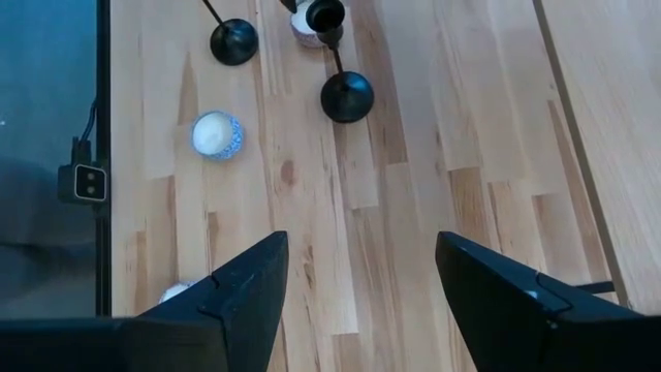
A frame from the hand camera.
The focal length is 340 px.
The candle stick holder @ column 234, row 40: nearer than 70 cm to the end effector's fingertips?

yes

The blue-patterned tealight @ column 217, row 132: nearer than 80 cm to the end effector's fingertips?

yes

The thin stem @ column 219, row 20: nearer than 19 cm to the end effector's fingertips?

no

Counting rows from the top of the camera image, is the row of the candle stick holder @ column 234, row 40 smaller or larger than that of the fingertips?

smaller

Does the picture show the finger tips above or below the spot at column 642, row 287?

above

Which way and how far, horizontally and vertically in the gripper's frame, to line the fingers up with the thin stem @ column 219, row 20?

16.7 cm left; 10.9 cm up

